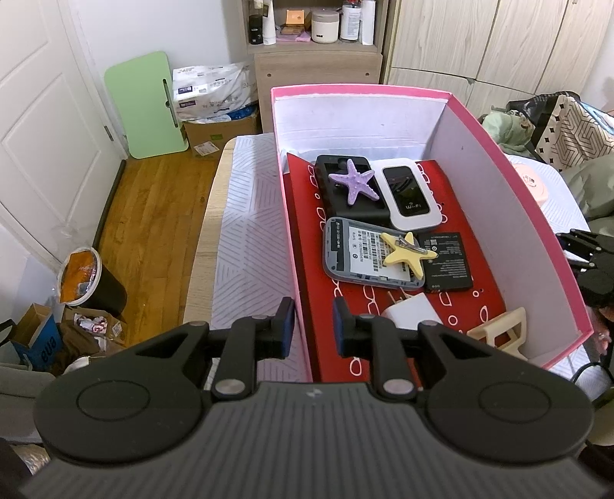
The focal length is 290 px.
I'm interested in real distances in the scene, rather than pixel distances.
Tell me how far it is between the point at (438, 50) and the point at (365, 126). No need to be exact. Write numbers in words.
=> Eighty-one centimetres.
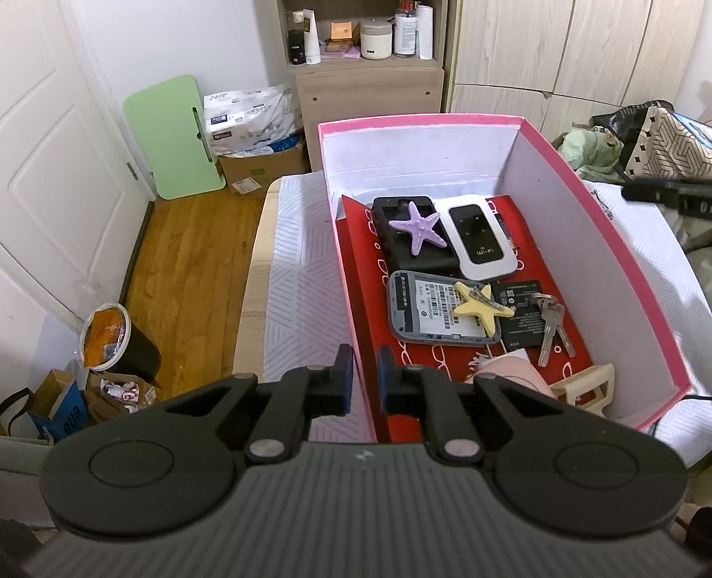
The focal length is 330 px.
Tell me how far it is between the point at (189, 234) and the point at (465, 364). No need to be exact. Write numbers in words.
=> One hundred thirty-one centimetres.
